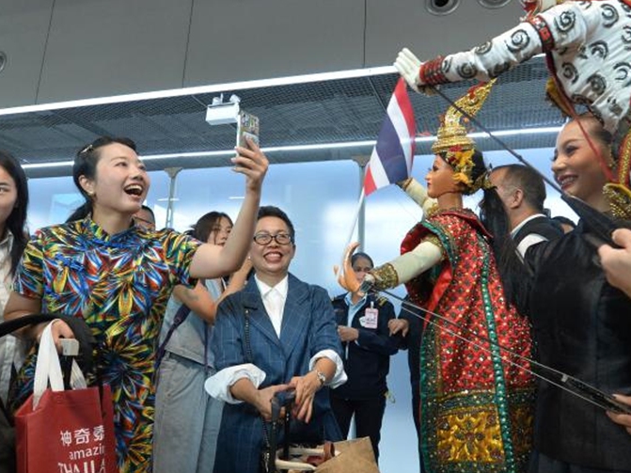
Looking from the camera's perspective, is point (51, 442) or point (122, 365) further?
point (122, 365)

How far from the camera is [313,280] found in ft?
14.5

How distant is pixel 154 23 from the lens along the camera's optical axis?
394 cm

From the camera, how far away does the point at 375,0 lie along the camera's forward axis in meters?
3.37

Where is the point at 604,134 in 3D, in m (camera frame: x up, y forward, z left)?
(0.23, 1.23, -0.65)

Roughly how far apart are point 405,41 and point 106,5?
2339mm

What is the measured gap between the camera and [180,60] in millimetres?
3798

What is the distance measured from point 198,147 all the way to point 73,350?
3.60 m

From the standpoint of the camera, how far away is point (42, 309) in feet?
5.06

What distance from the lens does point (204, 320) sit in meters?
2.27

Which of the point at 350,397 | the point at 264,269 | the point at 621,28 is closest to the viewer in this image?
the point at 621,28

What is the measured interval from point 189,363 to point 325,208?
7.68 ft

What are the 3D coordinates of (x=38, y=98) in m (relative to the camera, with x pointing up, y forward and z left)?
(1.02, 4.15, 2.03)

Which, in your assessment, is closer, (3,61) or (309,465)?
(309,465)

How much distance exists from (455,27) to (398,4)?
40cm

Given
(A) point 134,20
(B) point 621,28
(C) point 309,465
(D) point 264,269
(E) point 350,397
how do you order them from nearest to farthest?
1. (B) point 621,28
2. (C) point 309,465
3. (D) point 264,269
4. (E) point 350,397
5. (A) point 134,20

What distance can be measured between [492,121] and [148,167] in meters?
3.12

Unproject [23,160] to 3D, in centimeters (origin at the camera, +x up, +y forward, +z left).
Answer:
(75, 551, 282)

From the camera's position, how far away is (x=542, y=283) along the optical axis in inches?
45.0

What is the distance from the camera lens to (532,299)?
3.88ft

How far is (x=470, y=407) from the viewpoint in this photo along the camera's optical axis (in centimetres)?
153

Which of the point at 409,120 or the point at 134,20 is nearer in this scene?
the point at 409,120

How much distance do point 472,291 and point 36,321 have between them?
1136 mm
